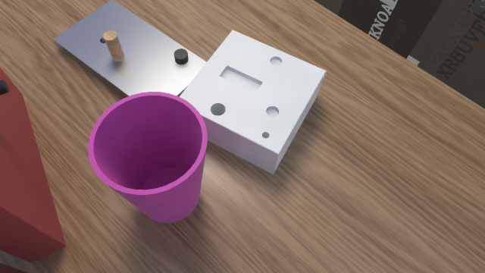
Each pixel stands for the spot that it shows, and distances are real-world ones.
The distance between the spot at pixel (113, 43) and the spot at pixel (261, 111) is 0.150m.
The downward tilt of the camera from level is 61°.
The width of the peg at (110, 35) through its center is 0.012m.
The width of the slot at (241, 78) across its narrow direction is 0.014m.
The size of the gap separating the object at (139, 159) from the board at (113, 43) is 0.043m.
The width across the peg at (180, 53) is 0.013m.
